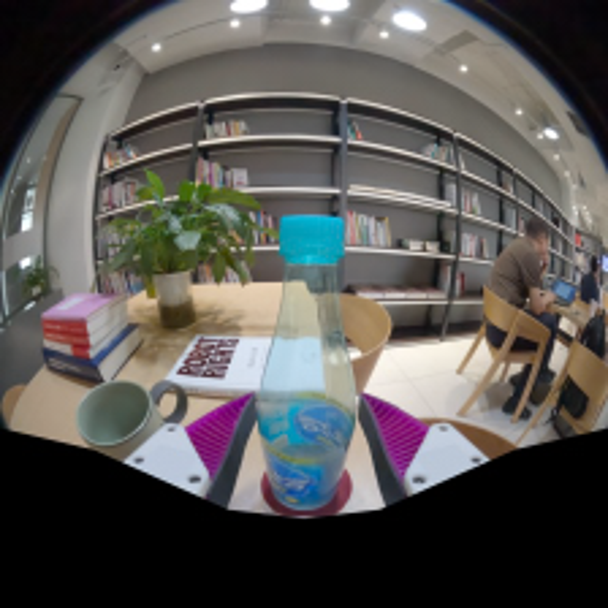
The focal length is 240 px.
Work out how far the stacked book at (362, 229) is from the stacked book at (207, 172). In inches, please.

approx. 49.5 in

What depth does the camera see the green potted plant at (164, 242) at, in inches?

approx. 14.5 in

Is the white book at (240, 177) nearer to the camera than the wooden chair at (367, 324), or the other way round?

the wooden chair

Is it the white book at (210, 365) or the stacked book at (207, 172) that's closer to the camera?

the white book

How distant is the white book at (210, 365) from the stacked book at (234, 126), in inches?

approx. 71.9 in

